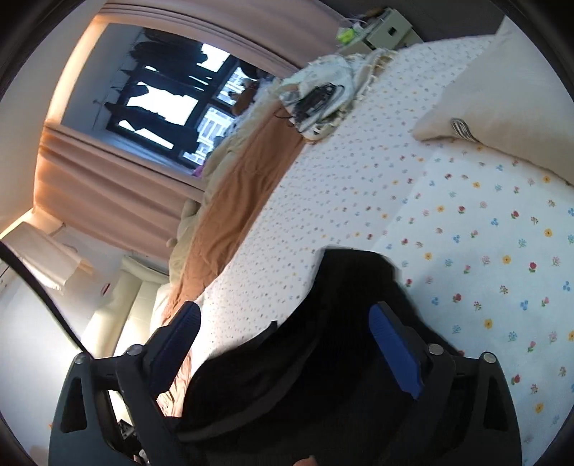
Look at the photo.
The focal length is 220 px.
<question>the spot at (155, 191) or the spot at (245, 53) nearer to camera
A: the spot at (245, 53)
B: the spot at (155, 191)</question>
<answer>A</answer>
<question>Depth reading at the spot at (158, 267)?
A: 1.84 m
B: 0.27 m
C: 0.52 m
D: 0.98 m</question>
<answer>A</answer>
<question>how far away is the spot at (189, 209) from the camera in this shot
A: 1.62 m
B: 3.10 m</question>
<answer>A</answer>
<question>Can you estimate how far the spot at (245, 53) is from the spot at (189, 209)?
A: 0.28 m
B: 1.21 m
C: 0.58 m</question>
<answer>B</answer>
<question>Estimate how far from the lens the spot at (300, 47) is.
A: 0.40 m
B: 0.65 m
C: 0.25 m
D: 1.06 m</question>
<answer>D</answer>
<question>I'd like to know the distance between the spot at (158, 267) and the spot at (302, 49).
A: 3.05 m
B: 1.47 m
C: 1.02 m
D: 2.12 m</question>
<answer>D</answer>
